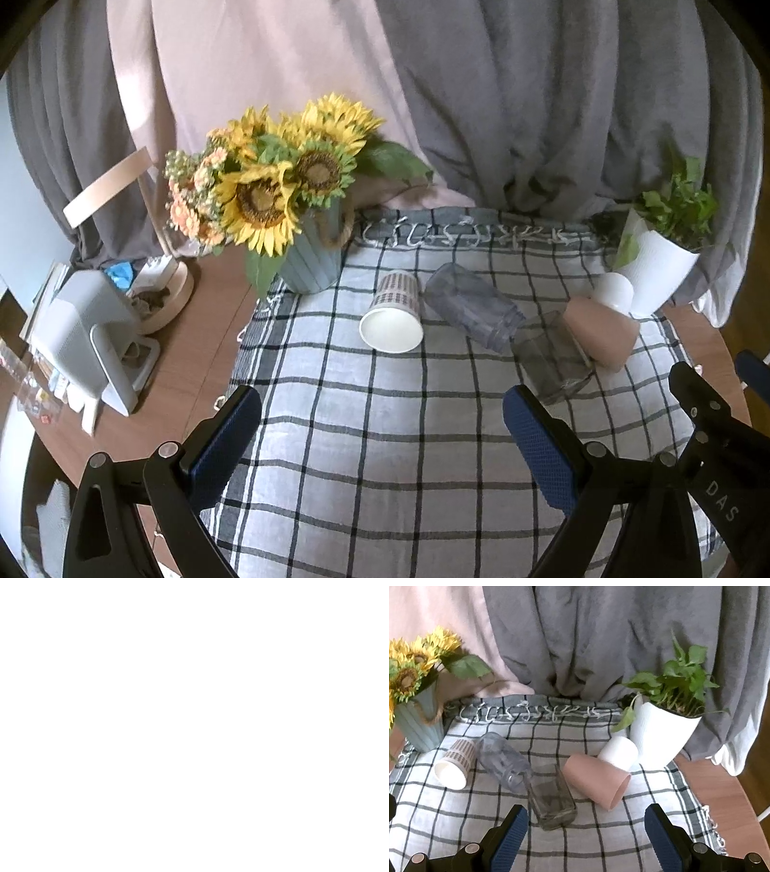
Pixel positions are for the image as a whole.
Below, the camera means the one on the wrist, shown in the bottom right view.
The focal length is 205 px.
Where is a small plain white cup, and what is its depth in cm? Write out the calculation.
Location: (618, 753)
Endpoints: (605, 745), (636, 759)
Size in the image = √((636 - 605)² + (759 - 745)²) = 34 px
Physical size ≈ 6.8 cm
Distance from the camera = focal length × physical size / size in the image = 205 × 6.8 / 34 = 41.0 cm
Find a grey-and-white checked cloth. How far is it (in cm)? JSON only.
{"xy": [583, 858], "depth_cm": 28.4}
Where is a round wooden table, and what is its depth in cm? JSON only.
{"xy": [716, 791], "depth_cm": 41.2}
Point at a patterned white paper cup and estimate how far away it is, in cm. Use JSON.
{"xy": [456, 764], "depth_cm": 30.3}
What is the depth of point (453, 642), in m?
0.298
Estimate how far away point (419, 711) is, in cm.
30.3
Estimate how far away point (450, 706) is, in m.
0.456
